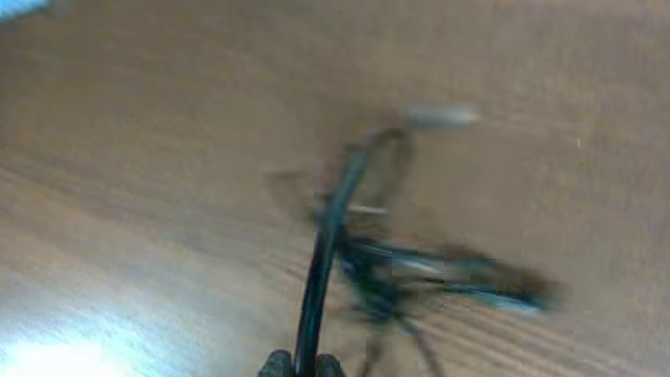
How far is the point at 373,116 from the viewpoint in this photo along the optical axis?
45.2cm

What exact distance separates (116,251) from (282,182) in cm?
19.3

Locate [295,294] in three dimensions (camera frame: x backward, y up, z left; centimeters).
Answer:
(-44.7, -9.0, 3.4)

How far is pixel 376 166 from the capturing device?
44.3cm

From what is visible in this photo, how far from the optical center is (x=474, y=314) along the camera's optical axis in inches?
15.63

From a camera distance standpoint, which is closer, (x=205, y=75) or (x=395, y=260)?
(x=395, y=260)

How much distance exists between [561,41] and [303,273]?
0.903ft

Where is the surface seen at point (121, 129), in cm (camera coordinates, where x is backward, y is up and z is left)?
(-54.6, 6.3, 22.6)

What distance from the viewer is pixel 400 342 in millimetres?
412

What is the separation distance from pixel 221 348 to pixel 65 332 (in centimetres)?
18.6

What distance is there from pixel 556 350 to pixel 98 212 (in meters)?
0.442

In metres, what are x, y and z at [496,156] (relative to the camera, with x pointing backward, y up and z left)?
(-0.411, 0.024, -0.124)

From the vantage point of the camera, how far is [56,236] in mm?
553

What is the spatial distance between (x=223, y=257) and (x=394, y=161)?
0.177 m

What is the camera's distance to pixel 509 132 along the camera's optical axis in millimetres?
411

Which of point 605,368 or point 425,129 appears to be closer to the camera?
point 605,368

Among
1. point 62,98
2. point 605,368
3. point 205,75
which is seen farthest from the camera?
point 62,98

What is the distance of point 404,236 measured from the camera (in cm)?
42.5

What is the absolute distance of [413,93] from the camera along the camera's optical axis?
1.452ft

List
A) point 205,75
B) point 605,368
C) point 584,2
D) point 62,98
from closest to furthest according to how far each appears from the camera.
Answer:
point 605,368 → point 584,2 → point 205,75 → point 62,98

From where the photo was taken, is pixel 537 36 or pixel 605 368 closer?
pixel 605 368

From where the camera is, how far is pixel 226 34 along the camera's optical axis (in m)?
0.519

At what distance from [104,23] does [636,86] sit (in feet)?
1.729
